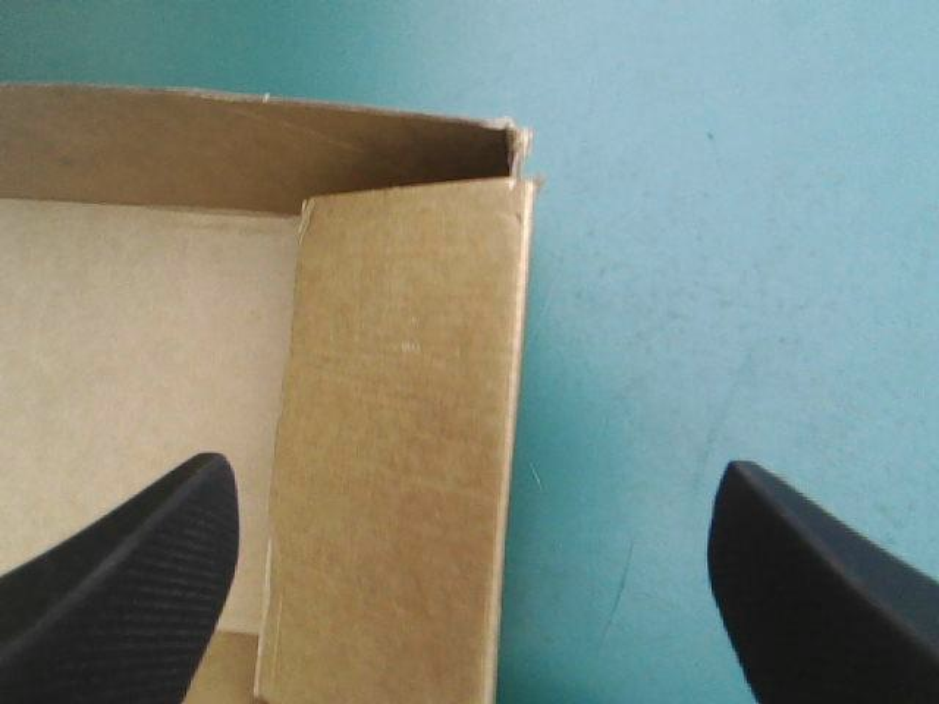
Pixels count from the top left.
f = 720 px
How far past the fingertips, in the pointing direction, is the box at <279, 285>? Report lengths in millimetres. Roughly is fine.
around 188 millimeters
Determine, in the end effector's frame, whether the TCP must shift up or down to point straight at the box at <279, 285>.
down
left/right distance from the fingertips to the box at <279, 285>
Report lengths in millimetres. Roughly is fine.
81 millimeters left
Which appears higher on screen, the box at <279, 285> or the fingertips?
the box at <279, 285>
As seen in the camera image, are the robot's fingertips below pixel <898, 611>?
no
